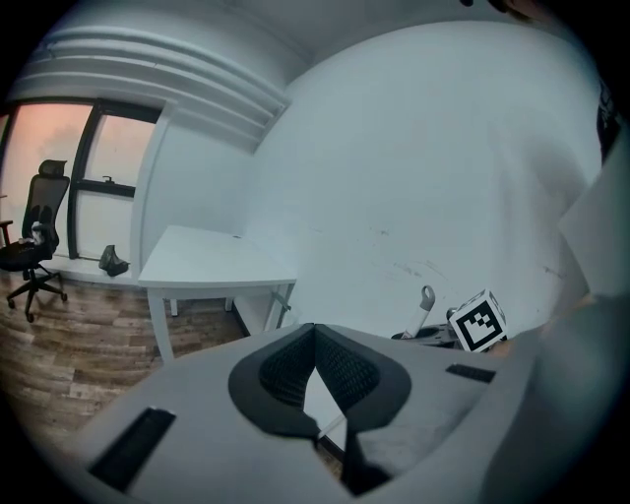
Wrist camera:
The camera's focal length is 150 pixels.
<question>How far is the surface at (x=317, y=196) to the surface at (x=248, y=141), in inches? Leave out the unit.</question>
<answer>54.7</answer>
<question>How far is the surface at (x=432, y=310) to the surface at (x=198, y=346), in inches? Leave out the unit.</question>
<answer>55.0</answer>
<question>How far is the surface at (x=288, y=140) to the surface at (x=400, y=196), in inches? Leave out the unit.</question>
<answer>36.8</answer>
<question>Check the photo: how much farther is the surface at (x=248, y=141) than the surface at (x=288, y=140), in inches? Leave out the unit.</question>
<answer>16.4</answer>
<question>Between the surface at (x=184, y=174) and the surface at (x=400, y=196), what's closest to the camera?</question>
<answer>surface at (x=400, y=196)</answer>
